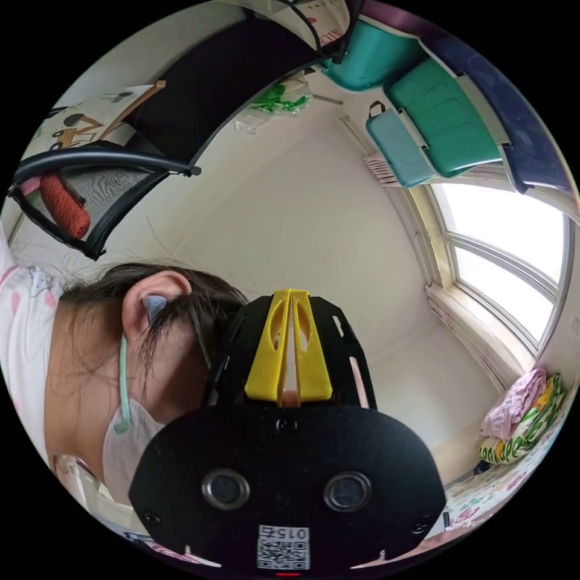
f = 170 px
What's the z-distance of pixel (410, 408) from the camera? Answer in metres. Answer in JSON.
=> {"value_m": 2.041}
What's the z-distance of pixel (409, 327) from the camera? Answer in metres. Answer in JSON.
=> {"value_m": 2.913}
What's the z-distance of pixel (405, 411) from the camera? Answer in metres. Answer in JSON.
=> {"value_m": 2.081}
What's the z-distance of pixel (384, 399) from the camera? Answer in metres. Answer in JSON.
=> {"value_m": 2.543}
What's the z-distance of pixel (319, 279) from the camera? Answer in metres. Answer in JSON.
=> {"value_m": 2.796}
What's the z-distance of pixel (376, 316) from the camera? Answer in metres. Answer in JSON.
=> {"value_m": 2.888}
